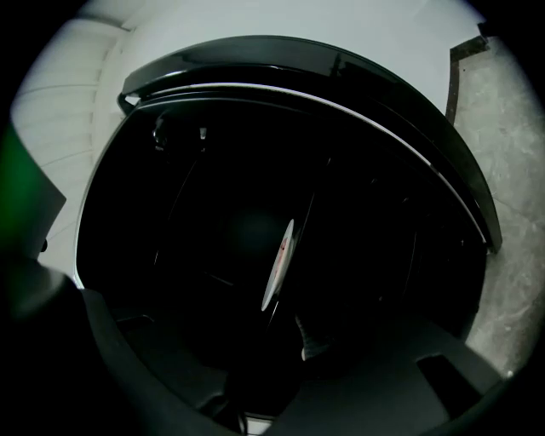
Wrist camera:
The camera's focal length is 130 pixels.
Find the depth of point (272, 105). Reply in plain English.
Point (272, 105) sits 108 mm from the camera.
